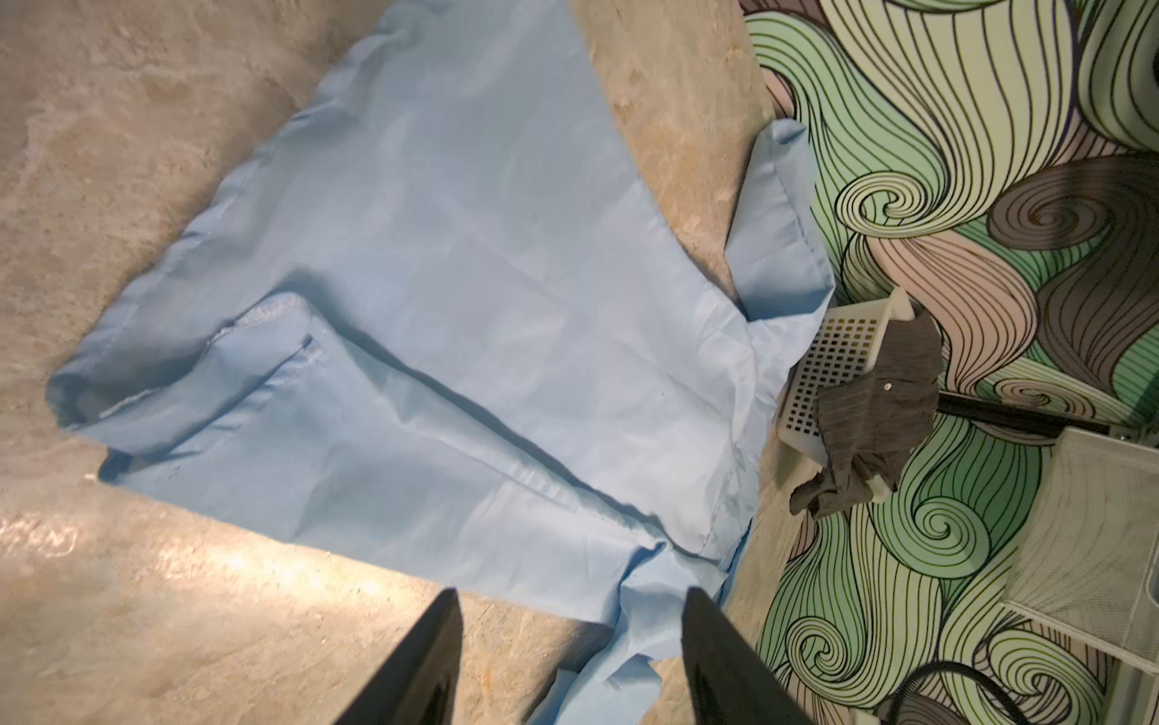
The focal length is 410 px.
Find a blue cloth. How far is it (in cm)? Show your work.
Position in the image: (428, 366)
Edge pixels: (346, 555), (602, 96)
Size in the image = √((602 − 346)² + (555 − 96)²) = 526 px
Actual size ≈ 33.5 cm
Depth = focal length × actual size ÷ size in the image = 410 × 33.5 ÷ 526 = 26.1 cm
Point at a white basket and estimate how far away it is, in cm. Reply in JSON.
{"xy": [847, 343], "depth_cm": 55.7}
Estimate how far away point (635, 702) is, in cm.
43.7
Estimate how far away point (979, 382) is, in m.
0.722
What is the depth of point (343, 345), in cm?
21.6
